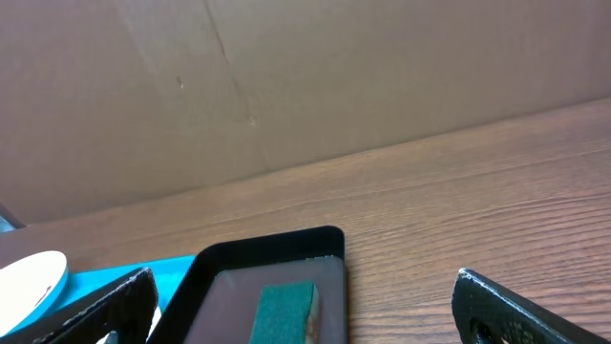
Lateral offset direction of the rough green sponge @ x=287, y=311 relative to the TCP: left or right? Left.
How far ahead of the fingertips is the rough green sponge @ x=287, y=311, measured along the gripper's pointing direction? 13.1cm.
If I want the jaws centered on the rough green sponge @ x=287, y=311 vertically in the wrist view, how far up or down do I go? 16.2cm down.
